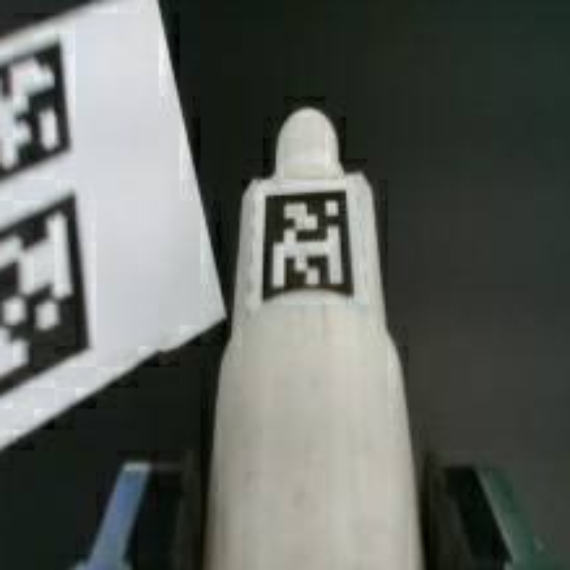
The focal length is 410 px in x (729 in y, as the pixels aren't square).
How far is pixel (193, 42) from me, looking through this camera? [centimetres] ~21.4 cm
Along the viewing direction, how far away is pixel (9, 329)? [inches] ~6.3 in
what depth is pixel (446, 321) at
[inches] ~6.4 in
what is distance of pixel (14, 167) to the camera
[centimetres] ~18.5 cm
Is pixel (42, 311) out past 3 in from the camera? yes
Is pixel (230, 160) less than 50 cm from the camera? yes
